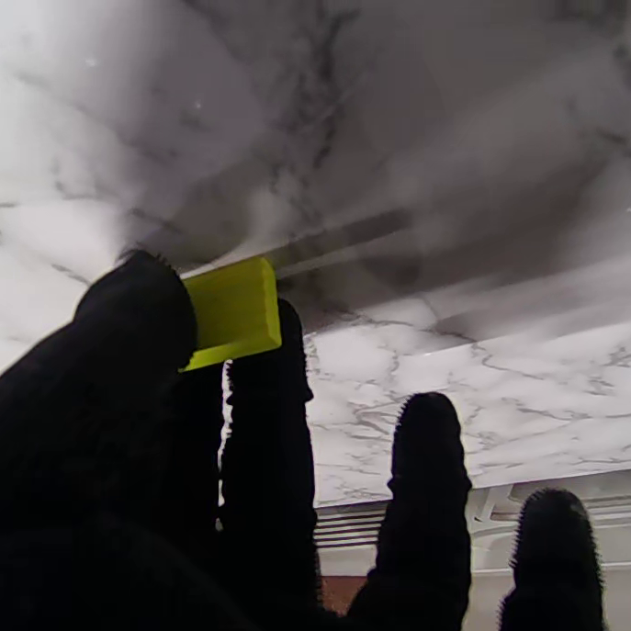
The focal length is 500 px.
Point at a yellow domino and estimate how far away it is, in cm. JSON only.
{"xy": [235, 313], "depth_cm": 10.9}
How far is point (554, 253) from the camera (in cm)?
11.3
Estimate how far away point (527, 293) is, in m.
0.128
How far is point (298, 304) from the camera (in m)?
0.127
